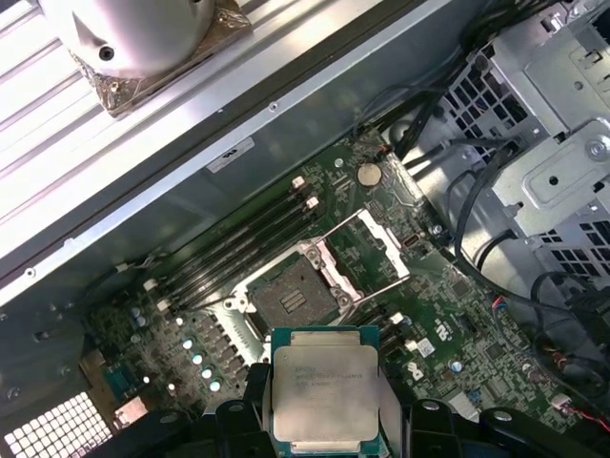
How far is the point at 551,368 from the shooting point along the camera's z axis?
0.30 meters

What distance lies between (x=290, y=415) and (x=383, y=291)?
0.18 metres

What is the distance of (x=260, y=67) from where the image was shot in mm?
356

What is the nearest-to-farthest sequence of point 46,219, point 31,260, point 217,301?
point 31,260 → point 217,301 → point 46,219

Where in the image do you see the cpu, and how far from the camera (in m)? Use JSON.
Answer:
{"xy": [324, 389], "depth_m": 0.153}

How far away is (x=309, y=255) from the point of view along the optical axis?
12.41 inches

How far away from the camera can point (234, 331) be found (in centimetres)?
31.7

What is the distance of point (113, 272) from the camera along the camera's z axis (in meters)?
0.27

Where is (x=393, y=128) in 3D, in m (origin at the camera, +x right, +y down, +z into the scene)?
(0.082, -0.095, 0.344)

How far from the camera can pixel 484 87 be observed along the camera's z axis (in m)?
0.27

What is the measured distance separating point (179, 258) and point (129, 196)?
0.15 metres

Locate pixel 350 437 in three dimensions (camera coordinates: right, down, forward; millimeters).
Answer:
(19, 83, 152)

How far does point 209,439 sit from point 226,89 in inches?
12.68

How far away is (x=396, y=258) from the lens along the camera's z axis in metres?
0.32

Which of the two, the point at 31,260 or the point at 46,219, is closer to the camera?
the point at 31,260

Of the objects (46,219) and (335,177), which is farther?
(46,219)

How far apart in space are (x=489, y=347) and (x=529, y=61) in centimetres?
21.8

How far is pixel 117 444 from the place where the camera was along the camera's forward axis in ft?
0.31
